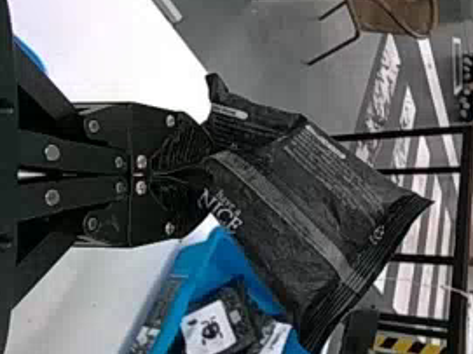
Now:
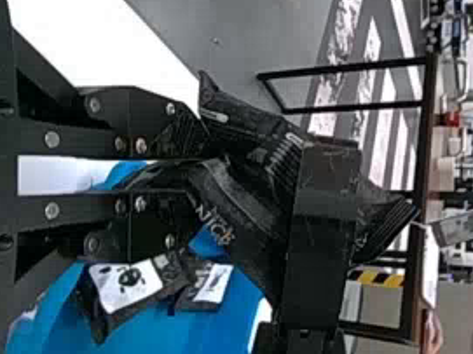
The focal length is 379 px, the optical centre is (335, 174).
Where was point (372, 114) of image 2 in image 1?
[407, 178]
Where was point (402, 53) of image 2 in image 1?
[436, 119]
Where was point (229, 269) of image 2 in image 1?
[288, 328]
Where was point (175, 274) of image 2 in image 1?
[246, 330]
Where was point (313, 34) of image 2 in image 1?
[353, 101]
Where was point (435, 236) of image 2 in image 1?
out of view
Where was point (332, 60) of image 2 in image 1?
[370, 125]
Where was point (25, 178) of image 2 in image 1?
hidden
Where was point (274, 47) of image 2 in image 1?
[317, 114]
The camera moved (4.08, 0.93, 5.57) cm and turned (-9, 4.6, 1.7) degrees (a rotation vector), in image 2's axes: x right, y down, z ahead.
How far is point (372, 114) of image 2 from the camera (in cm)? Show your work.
Match in image 1: (407, 178)
Lens distortion: small
Without the rotation = (407, 178) rotated by (9, -4.6, -1.7) degrees = (376, 117)
Parallax in x = 376 − 372 = 4 px, too small to triangulate
Depth ≈ 408.6 cm
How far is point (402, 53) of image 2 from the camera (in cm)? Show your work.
Match in image 1: (436, 119)
Lens distortion: small
Without the rotation = (436, 119) rotated by (9, -4.6, -1.7) degrees = (404, 55)
Parallax in x = 404 − 402 = 2 px, too small to triangulate
Depth ≈ 554.4 cm
